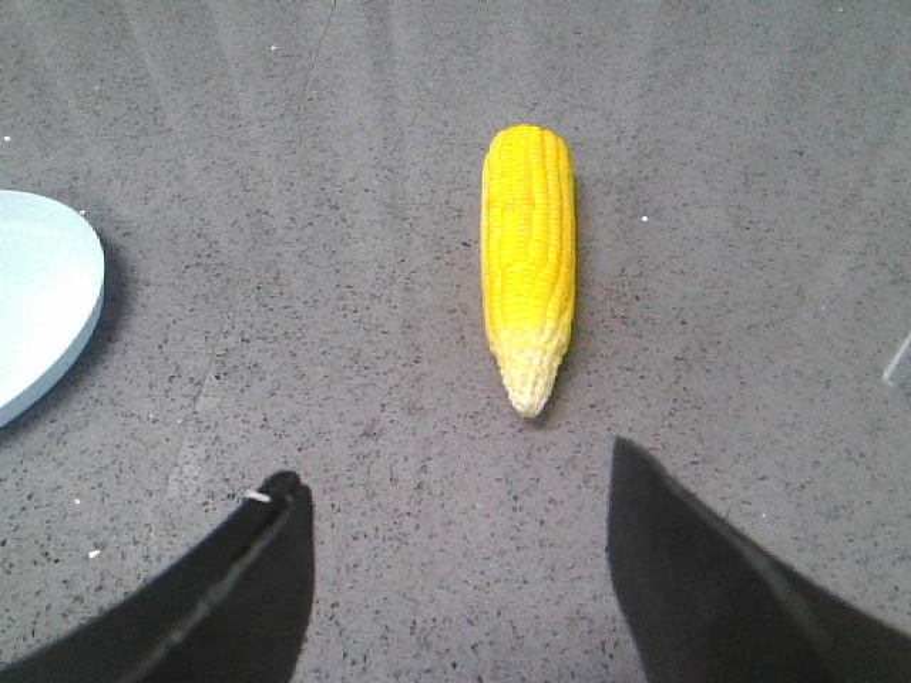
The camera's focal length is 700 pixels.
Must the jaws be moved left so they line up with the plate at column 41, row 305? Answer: Yes
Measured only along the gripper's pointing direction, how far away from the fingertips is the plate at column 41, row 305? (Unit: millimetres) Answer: 252
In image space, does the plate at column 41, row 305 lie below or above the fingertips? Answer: Above
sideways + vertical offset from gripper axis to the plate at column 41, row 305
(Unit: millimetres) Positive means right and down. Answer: [-220, 50]
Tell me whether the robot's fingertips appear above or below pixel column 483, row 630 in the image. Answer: Above
